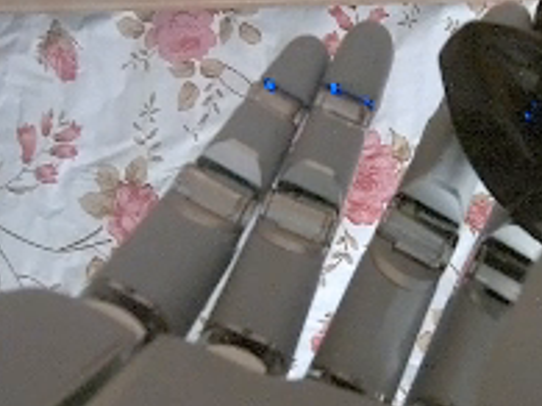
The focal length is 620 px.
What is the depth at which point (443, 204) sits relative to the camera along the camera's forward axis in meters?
0.129

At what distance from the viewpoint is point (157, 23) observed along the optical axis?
59.1cm

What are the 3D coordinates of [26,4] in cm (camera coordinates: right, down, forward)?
(-19.2, -14.9, 56.7)

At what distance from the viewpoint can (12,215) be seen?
1.953 ft

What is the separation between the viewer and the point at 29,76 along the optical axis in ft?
1.973

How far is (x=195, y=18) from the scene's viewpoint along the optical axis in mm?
585

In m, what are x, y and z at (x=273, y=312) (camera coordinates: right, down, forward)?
(0.001, 0.019, 0.113)

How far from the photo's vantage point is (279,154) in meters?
0.134

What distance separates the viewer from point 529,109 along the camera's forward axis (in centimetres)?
10.4

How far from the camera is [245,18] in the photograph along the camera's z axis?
57.7 cm

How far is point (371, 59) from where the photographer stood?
0.149 m

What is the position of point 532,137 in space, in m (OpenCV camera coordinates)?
(0.047, -0.011, 0.105)
